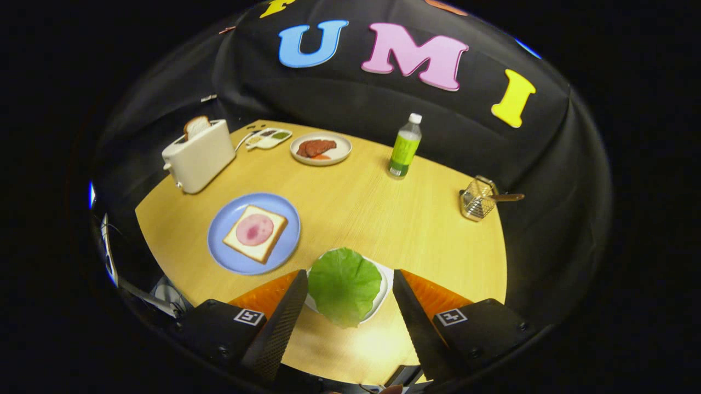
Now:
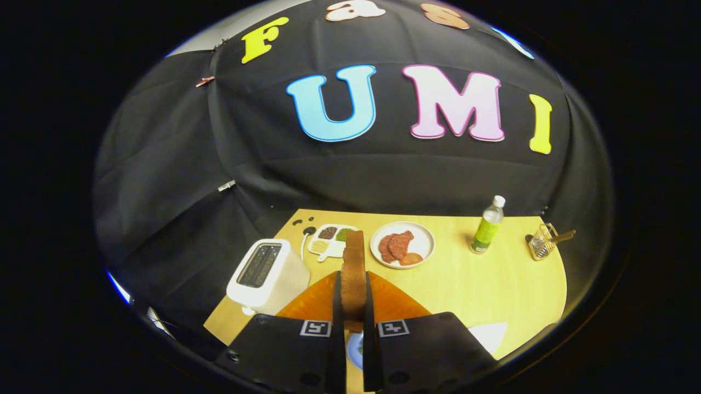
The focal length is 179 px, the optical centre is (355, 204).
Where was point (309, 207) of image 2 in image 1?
[267, 119]
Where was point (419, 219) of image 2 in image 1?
[352, 139]
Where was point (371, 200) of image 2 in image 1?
[317, 119]
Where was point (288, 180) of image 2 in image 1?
[258, 97]
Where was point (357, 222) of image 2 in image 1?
[297, 130]
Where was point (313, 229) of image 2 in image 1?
[259, 130]
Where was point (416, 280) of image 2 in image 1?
[314, 178]
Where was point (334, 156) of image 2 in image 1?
[296, 78]
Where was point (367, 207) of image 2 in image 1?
[313, 126]
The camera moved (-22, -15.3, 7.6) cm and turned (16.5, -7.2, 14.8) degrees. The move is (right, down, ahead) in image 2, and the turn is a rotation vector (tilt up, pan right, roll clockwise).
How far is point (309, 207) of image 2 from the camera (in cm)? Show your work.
In image 1: (267, 119)
Lens distortion: too large to triangulate
Estimated depth ≈ 87.8 cm
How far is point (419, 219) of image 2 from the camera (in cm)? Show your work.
In image 1: (352, 139)
Lens distortion: too large to triangulate
Estimated depth ≈ 66.3 cm
